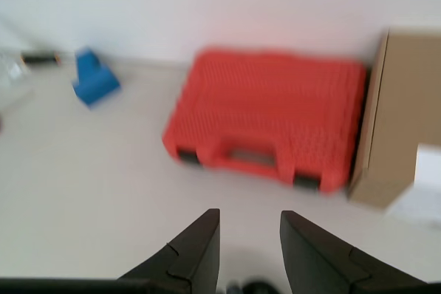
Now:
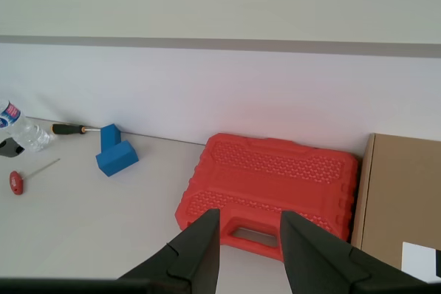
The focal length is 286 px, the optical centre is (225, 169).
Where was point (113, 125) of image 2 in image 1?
[88, 48]
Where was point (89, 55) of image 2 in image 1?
out of view
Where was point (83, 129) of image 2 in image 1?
[56, 55]
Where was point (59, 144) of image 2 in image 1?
[32, 77]
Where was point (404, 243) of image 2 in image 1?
[418, 152]
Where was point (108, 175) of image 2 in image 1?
[89, 106]
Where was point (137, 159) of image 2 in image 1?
[119, 86]
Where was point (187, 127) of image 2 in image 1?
[171, 45]
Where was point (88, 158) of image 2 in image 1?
[65, 90]
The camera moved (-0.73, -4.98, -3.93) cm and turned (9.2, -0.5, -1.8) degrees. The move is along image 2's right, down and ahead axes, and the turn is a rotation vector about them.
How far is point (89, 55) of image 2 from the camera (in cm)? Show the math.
Same point in image 1: out of view, so can't triangulate
Depth ≈ 44.4 cm
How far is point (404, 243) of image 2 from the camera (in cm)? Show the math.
Same point in image 1: (418, 152)
Lens distortion: small
Corrected for the turn = (418, 152) rotated by (-9.2, 0.5, 1.8) degrees = (422, 204)
Disparity in y = 204 - 243 = -39 px
Pixels from centre = 204 - 169 = 35 px
Depth = (focal length × move down - pixels from centre × move ahead) / disparity = (286 × (-4.98) - 35 × (-3.93)) / (-39) = (-1424.28 - (-137.55)) / (-39) = -1286.73 / (-39) = 33.0 cm
